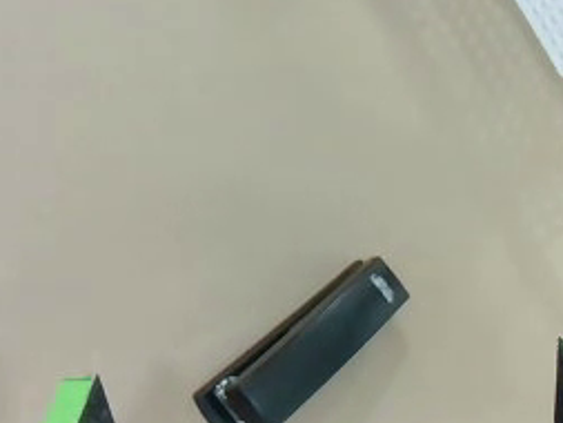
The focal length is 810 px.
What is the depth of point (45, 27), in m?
0.443
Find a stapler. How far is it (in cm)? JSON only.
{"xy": [301, 348], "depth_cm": 37.8}
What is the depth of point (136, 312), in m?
0.410
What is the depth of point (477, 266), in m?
0.468
